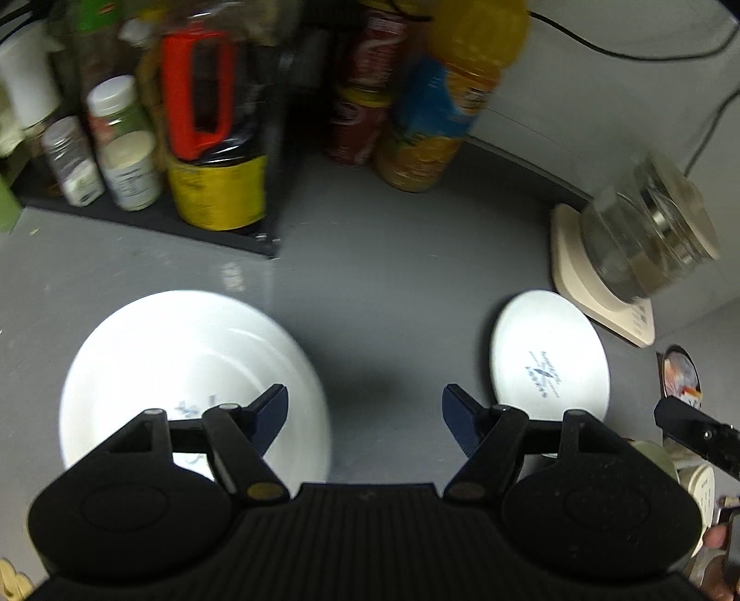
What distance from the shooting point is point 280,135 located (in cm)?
17.8

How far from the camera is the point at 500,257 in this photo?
379mm

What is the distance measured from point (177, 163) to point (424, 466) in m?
0.308

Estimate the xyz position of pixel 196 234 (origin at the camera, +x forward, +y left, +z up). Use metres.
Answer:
(0.279, 0.153, 0.065)

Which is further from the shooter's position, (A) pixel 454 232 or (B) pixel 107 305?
(A) pixel 454 232

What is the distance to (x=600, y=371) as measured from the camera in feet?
1.057

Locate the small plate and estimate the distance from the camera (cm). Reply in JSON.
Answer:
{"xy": [551, 355], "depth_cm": 33.7}

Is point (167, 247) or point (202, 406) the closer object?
point (202, 406)

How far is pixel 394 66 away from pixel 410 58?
18mm

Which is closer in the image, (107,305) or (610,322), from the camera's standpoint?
(107,305)

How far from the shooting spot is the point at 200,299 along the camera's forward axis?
0.242 m

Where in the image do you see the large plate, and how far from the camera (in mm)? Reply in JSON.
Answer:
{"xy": [185, 369], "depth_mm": 239}

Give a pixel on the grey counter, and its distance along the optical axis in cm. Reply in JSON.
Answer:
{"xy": [370, 260], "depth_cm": 33.1}

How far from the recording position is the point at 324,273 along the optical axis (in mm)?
314

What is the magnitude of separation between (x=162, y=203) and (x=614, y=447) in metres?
0.373

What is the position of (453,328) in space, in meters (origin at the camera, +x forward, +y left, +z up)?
(0.326, -0.084, -0.020)

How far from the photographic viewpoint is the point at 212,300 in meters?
0.243

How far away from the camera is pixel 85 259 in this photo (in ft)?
0.830

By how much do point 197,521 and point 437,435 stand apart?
26.2 centimetres

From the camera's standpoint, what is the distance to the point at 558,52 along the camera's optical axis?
0.250 meters
